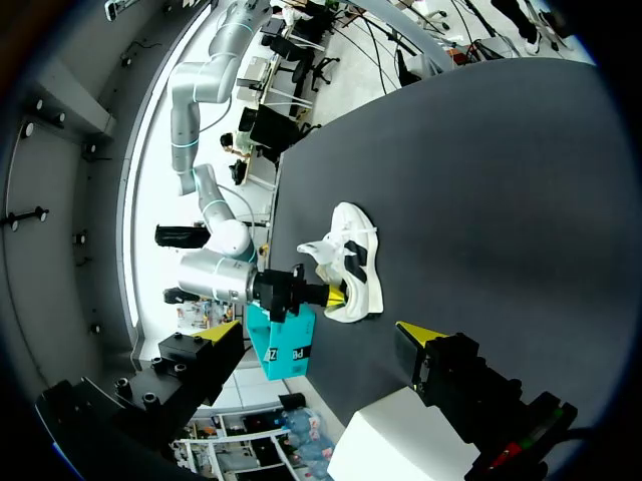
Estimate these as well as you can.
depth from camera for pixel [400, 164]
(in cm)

41.7

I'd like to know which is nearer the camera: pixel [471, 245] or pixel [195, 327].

pixel [471, 245]

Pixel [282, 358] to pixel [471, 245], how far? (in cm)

66.6

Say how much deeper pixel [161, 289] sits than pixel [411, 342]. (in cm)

272.5

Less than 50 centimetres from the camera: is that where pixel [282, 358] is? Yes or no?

No

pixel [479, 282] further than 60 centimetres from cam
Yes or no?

No

